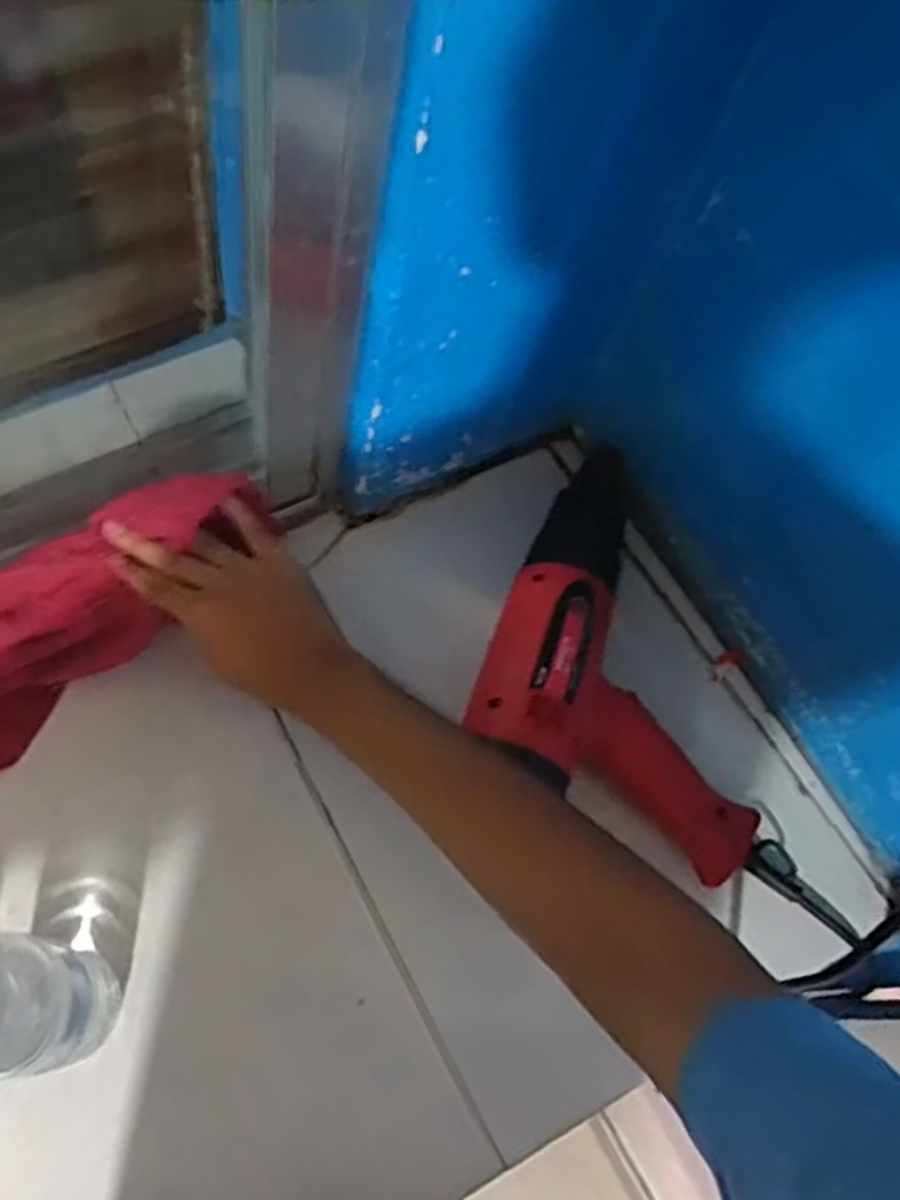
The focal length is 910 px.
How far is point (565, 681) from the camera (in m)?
0.561
